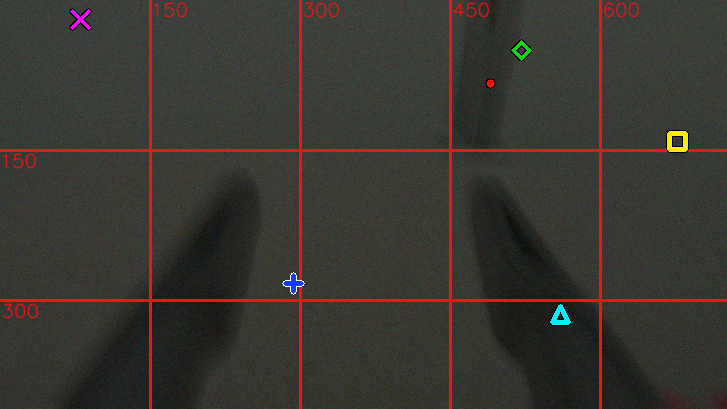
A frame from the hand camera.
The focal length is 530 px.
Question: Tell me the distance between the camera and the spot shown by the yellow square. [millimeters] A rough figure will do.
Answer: 847 millimeters.

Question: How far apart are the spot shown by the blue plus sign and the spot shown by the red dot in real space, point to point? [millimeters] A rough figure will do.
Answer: 573 millimeters.

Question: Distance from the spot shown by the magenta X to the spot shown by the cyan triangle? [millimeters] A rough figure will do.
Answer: 817 millimeters.

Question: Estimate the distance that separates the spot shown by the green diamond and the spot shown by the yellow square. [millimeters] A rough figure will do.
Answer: 309 millimeters.

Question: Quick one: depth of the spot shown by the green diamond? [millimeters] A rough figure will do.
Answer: 765 millimeters.

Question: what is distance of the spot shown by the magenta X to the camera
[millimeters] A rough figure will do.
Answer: 716 millimeters.

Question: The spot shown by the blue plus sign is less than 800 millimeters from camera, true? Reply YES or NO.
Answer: YES.

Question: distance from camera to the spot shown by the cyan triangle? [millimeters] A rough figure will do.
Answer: 77 millimeters.

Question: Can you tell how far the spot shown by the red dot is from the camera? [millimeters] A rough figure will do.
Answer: 792 millimeters.

